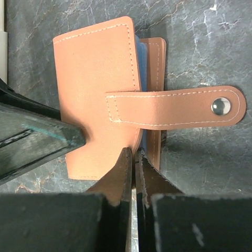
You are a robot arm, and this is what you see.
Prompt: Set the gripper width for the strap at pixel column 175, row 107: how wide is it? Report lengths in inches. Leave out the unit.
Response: 0.8

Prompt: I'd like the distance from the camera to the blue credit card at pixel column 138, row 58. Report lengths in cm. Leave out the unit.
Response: 13.6

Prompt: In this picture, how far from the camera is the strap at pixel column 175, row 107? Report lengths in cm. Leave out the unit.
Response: 12.6

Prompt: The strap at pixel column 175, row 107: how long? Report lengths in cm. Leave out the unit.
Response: 8.0

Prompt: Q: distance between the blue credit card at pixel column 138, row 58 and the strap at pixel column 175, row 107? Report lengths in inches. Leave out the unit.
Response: 1.5

